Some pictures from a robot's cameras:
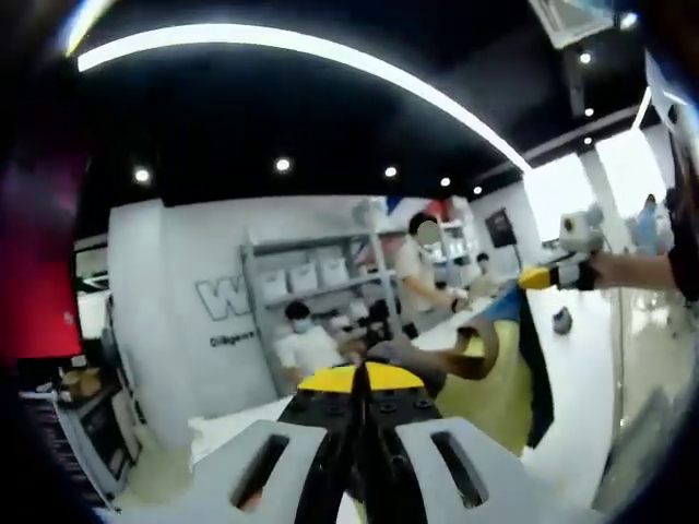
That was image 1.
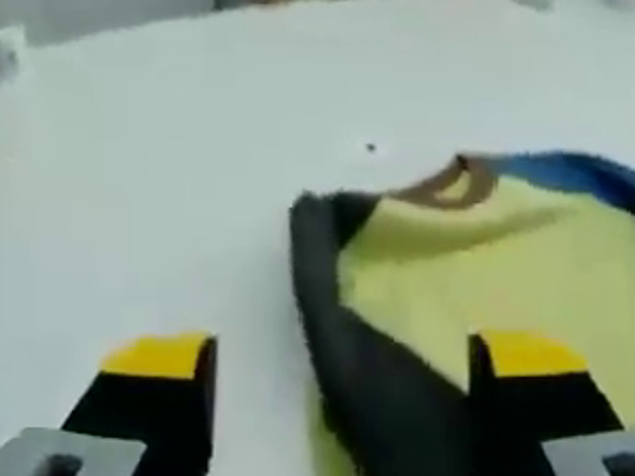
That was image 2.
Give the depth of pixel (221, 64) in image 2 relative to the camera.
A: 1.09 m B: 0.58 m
B

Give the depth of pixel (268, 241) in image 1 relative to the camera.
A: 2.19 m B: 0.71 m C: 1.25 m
A

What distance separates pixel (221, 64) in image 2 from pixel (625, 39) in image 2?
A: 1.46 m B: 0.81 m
B

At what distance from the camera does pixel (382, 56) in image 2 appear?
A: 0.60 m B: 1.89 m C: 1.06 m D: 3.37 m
A

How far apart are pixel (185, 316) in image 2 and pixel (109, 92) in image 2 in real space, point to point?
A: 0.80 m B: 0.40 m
B

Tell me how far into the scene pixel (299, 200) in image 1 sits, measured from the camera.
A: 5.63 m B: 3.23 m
B

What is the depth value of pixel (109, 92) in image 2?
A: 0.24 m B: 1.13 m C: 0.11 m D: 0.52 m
D

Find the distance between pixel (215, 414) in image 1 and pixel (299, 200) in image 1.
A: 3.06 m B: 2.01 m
A

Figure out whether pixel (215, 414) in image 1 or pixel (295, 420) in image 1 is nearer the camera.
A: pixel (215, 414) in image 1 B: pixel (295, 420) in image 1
B

